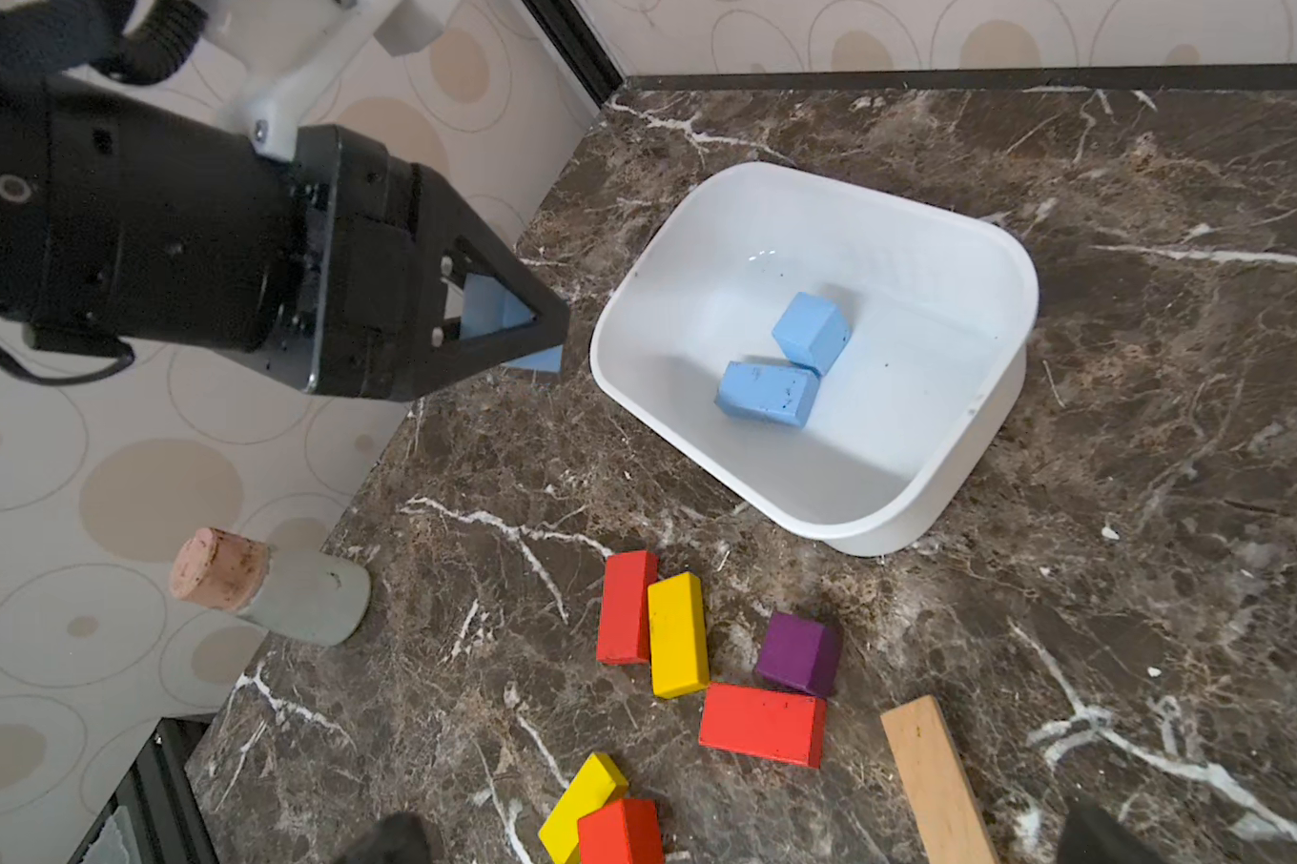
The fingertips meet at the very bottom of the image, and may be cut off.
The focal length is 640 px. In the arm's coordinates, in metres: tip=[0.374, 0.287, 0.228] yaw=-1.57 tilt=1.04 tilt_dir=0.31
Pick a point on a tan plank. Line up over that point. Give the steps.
Tan plank: pixel (964, 861)
Spot straight below the gripper: (976, 856)
Gap right in the picture ≈ -0.005 m
Gap up in the picture ≈ -0.002 m
Picture right, in the arm's axes = (cos(yaw), sin(yaw)) = (cos(-1.57), sin(-1.57)) = (0.001, -1.000)
Picture up, in the arm's axes = (-sin(yaw), cos(yaw)) = (1.000, 0.001)
Move = gap right * picture right + gap up * picture up = -0.005 * (0.001, -1.000) + (-0.002) * (1.000, 0.001) = (-0.002, 0.005) m
Target = tip + move = (0.374, 0.287) + (-0.002, 0.005) = (0.372, 0.292) m
Distance to move = sqrt((-0.002)^2 + 0.005^2) = 0.005 m
Lined up before moving (within 0.02 m)? 0.005 < 0.02, so yes
